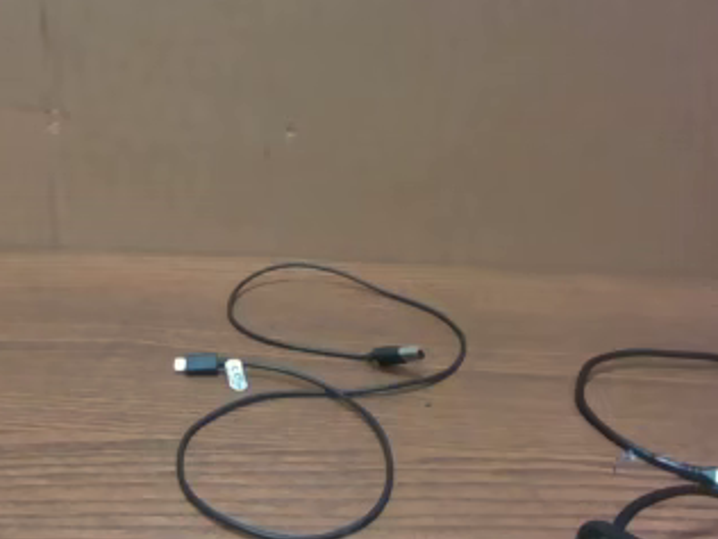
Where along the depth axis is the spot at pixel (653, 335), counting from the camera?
about 0.566 meters
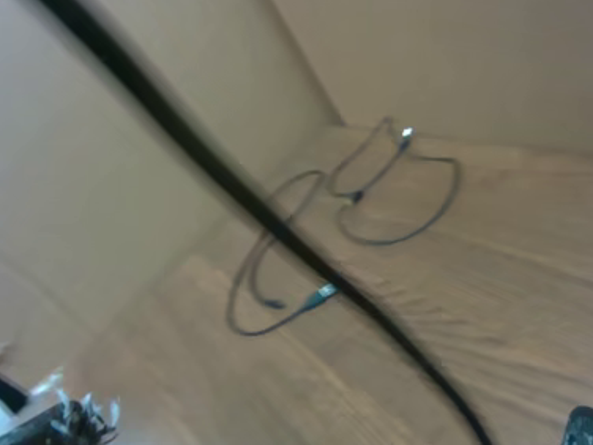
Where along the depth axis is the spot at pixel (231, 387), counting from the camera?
about 0.627 meters
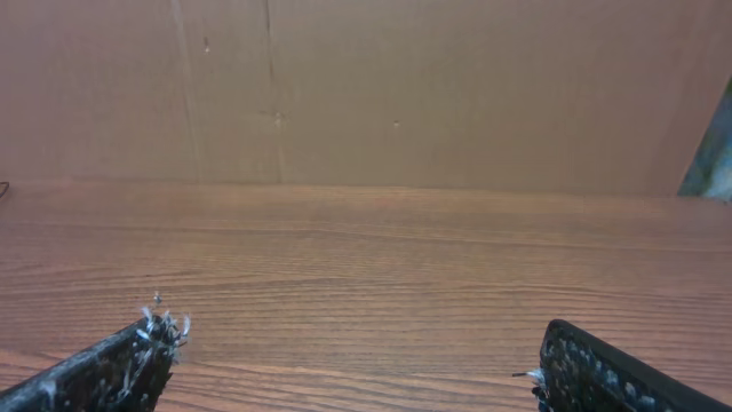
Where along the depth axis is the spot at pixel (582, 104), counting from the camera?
about 0.559 meters
